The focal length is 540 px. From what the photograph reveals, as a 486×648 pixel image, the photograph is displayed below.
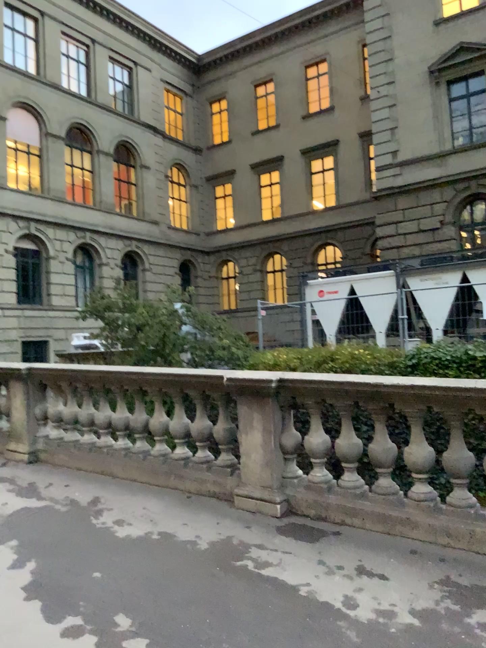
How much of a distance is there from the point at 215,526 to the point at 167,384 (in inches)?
55.5

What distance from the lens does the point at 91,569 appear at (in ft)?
10.8

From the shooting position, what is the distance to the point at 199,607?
2844 mm

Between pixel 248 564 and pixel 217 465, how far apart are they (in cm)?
149

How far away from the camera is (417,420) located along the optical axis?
3605 mm

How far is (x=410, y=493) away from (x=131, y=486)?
2521 mm

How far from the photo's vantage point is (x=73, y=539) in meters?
3.76

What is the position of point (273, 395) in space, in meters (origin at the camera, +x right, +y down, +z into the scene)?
(0.25, 0.61, 4.21)

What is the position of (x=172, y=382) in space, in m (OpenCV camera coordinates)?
(-0.62, 0.58, 4.82)

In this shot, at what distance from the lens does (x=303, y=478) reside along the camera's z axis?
409cm

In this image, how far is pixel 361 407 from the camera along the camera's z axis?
12.6ft

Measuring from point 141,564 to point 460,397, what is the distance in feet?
7.42

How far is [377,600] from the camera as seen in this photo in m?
2.85

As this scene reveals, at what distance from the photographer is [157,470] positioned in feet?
16.2

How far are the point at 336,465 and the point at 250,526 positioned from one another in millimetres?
767

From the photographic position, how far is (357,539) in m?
3.61

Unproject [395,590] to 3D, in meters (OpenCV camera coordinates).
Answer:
(0.83, 1.49, 2.94)
